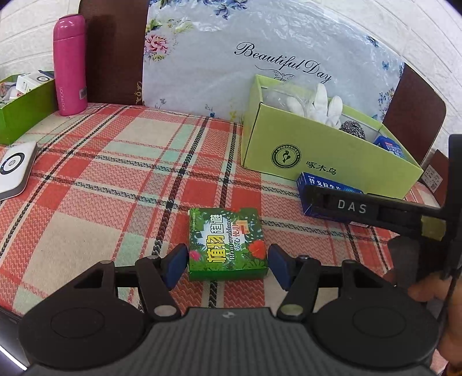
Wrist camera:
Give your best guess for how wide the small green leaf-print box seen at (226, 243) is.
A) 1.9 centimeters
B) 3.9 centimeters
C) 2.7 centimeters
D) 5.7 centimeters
D)
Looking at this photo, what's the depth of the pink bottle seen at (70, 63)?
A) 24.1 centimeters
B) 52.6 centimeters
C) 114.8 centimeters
A)
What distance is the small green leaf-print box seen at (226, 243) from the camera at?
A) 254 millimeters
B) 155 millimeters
B)
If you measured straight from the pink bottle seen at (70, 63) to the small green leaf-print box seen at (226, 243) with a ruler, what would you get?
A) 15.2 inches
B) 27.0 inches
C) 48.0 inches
A)
